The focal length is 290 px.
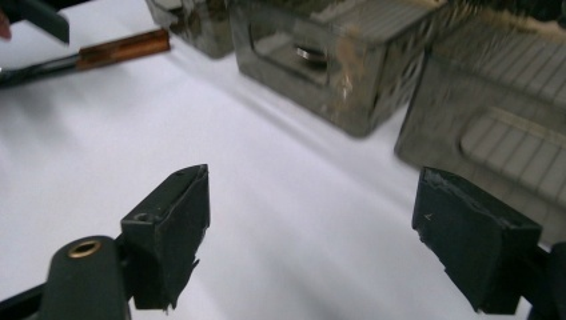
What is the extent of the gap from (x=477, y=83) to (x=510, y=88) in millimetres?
13

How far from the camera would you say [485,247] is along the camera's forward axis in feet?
0.222

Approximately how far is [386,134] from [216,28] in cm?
19.1

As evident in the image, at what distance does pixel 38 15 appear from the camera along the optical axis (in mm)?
248

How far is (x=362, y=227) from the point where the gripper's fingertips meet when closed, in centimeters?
7.4

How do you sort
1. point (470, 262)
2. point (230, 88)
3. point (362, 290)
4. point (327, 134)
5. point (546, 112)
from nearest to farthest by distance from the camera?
point (470, 262) < point (546, 112) < point (362, 290) < point (327, 134) < point (230, 88)

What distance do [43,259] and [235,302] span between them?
0.397ft

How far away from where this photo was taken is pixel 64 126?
0.252 metres

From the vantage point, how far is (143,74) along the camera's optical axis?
298mm

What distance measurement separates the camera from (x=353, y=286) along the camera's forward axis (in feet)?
0.482

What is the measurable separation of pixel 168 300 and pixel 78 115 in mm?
260

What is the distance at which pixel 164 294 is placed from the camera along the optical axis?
67mm

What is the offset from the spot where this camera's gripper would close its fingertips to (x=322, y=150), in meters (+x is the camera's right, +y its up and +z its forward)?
(0.020, 0.014, 0.096)

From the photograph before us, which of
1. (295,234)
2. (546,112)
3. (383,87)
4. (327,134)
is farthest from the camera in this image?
(327,134)

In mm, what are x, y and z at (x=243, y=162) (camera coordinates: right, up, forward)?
(-28, -1, 207)

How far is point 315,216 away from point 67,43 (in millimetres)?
278

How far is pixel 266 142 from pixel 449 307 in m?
0.148

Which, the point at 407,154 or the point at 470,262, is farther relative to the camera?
the point at 407,154

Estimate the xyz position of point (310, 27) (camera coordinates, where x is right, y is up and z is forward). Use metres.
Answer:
(0.017, 0.082, 0.180)

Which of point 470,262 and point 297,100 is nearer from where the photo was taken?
point 470,262

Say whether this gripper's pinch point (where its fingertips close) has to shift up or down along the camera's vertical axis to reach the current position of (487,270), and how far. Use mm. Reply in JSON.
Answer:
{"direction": "down", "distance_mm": 19}

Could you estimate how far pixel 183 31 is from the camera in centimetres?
31.5

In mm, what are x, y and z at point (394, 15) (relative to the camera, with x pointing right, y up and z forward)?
(130, 169, 336)

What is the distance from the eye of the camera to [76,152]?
0.229m

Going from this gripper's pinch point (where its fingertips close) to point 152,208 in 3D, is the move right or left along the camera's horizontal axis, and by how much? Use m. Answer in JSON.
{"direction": "left", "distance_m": 0.039}

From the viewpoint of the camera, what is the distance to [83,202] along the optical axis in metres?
0.196
